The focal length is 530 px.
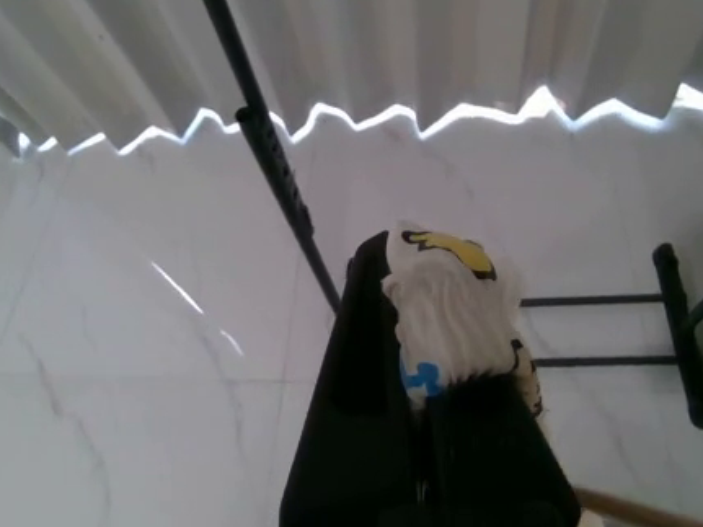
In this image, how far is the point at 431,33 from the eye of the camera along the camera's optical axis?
1232mm

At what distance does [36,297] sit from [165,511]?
684mm

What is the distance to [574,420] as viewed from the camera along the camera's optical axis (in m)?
1.103

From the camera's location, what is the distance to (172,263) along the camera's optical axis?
140.4 cm

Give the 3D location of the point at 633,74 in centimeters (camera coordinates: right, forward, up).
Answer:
(70.0, 131.6, 47.0)

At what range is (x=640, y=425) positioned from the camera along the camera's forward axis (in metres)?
1.081

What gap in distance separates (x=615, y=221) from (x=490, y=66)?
491 mm

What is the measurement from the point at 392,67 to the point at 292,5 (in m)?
0.300

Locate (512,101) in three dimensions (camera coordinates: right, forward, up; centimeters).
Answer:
(42.8, 141.2, 42.9)

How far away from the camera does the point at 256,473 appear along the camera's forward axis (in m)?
1.138

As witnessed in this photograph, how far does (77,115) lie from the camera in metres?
1.534

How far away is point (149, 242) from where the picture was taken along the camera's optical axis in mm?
1439

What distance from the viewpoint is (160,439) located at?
1.196 m

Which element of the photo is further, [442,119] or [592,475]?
[442,119]

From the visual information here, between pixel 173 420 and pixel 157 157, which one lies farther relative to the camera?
pixel 157 157

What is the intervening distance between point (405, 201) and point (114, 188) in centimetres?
83.2

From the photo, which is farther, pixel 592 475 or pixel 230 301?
pixel 230 301

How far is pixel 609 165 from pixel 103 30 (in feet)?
4.185

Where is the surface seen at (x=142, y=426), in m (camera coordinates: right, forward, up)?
(-0.478, 1.212, -0.373)

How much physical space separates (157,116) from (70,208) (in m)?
0.360

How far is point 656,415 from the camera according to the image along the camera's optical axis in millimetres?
1085
